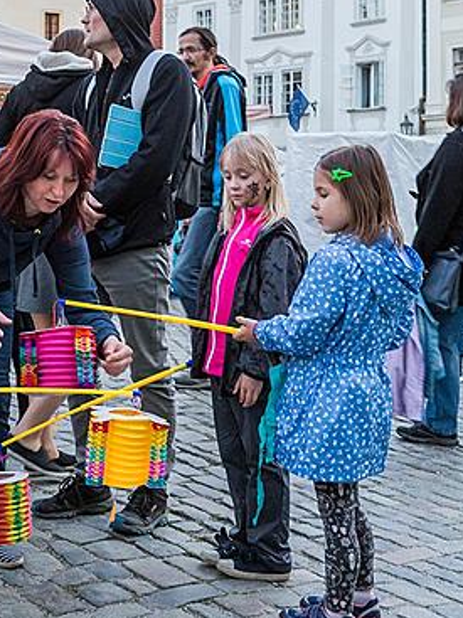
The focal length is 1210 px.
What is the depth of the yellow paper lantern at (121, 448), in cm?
375.4
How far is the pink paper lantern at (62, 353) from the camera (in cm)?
388.9
